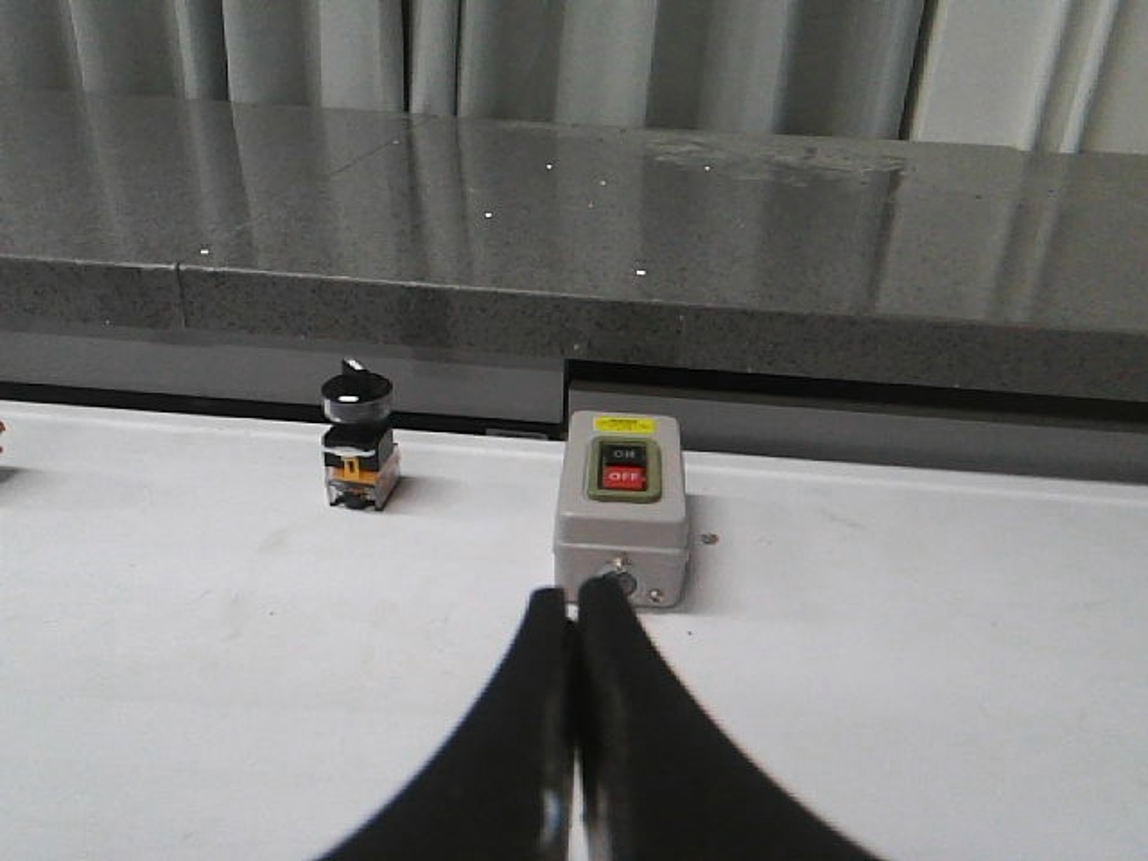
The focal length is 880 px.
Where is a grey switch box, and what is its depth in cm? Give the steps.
Location: (619, 524)
Endpoints: (558, 503), (685, 513)
Span in pixels = √((685 − 558)² + (513 − 503)²) = 127 px
Physical span ≈ 5.5 cm
Distance from the camera = focal length × physical span ÷ span in pixels = 880 × 5.5 ÷ 127 = 38.1 cm
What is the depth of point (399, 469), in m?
0.50
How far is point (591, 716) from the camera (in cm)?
8.6
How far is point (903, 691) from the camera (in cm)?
36.2
